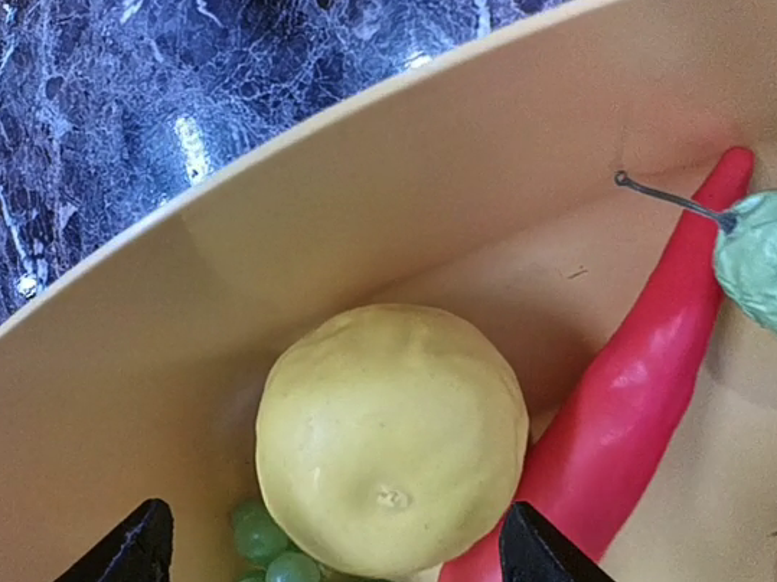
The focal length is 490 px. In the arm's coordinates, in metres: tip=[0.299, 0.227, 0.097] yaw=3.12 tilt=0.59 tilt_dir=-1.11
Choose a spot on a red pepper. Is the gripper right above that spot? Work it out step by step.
Red pepper: at (590, 467)
Spot straight below the gripper: (347, 518)
Error right in the picture ≈ 0.058 m
Error up in the picture ≈ 0.003 m
Picture right, in the arm's axes = (cos(yaw), sin(yaw)) = (cos(3.12), sin(3.12)) = (-1.000, 0.022)
Picture up, in the arm's axes = (-sin(yaw), cos(yaw)) = (-0.022, -1.000)
Move = error right × picture right + error up × picture up = 0.058 × (-1.000, 0.022) + 0.003 × (-0.022, -1.000) = (-0.058, -0.002) m
Goal = tip + move = (0.299, 0.227) + (-0.058, -0.002) = (0.241, 0.225) m
Distance to move = √((-0.058)² + (-0.002)²) = 0.058 m
Lined up (within 0.02 m)? 0.058 ≥ 0.02, so no
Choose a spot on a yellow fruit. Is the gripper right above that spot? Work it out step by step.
Yellow fruit: at (392, 424)
Spot straight below the gripper: (347, 518)
Error right in the picture ≈ 0.010 m
Error up in the picture ≈ 0.022 m
Picture right, in the arm's axes = (cos(yaw), sin(yaw)) = (cos(3.12), sin(3.12)) = (-1.000, 0.022)
Picture up, in the arm's axes = (-sin(yaw), cos(yaw)) = (-0.022, -1.000)
Move = error right × picture right + error up × picture up = 0.010 × (-1.000, 0.022) + 0.022 × (-0.022, -1.000) = (-0.010, -0.022) m
Goal = tip + move = (0.299, 0.227) + (-0.010, -0.022) = (0.289, 0.205) m
Distance to move = √((-0.010)² + (-0.022)²) = 0.024 m
Lined up (within 0.02 m)? 0.024 ≥ 0.02, so no
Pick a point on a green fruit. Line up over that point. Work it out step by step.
Green fruit: at (293, 575)
Spot straight below the gripper: (347, 518)
Error right in the picture ≈ -0.028 m
Error up in the picture ≈ -0.041 m
Picture right, in the arm's axes = (cos(yaw), sin(yaw)) = (cos(3.12), sin(3.12)) = (-1.000, 0.022)
Picture up, in the arm's axes = (-sin(yaw), cos(yaw)) = (-0.022, -1.000)
Move = error right × picture right + error up × picture up = -0.028 × (-1.000, 0.022) + (-0.041) × (-0.022, -1.000) = (0.029, 0.040) m
Goal = tip + move = (0.299, 0.227) + (0.029, 0.040) = (0.328, 0.267) m
Distance to move = √(0.029² + 0.040²) = 0.049 m
Lined up already (within 0.02 m)? 0.049 ≥ 0.02, so no
